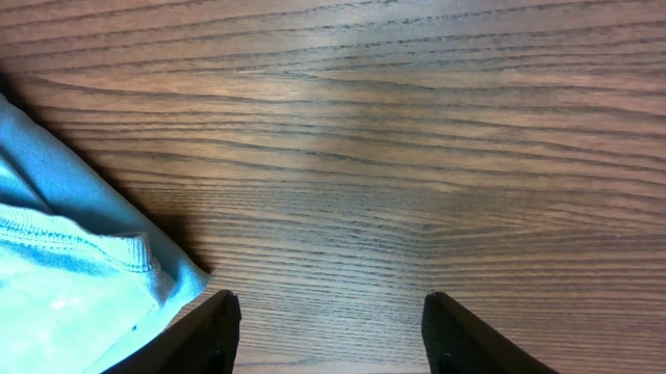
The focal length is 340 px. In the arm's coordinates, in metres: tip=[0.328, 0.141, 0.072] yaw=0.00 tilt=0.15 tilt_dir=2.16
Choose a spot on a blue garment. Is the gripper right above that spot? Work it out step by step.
Blue garment: pixel (52, 185)
Going straight down, the gripper lands at: (344, 207)
Error right in the image ≈ -0.136 m
Error up in the image ≈ 0.014 m
Image right, in the arm's axes = (cos(yaw), sin(yaw)) = (cos(0.00), sin(0.00)) = (1.000, 0.000)
Image up, in the arm's axes = (-sin(yaw), cos(yaw)) = (0.000, 1.000)
Move = error right × image right + error up × image up = -0.136 × (1.000, 0.000) + 0.014 × (0.000, 1.000) = (-0.136, 0.014) m
Target = tip + move = (0.328, 0.141) + (-0.136, 0.014) = (0.192, 0.155) m
Distance to move = √((-0.136)² + 0.014²) = 0.137 m
Lined up (within 0.02 m)? 0.137 ≥ 0.02, so no
